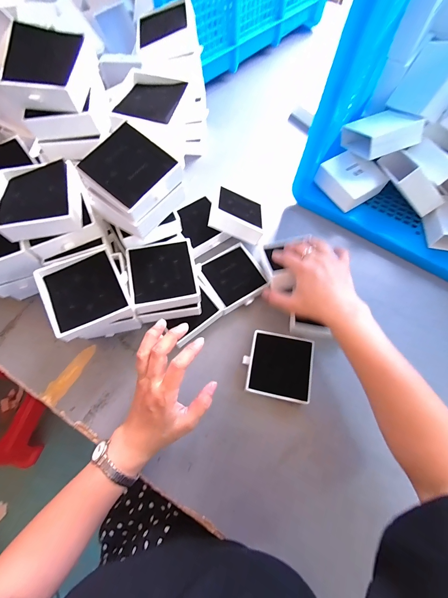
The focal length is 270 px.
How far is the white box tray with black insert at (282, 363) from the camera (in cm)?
40.3
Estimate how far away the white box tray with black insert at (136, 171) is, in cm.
32.2
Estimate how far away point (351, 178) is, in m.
0.47
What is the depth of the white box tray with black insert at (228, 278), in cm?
45.0
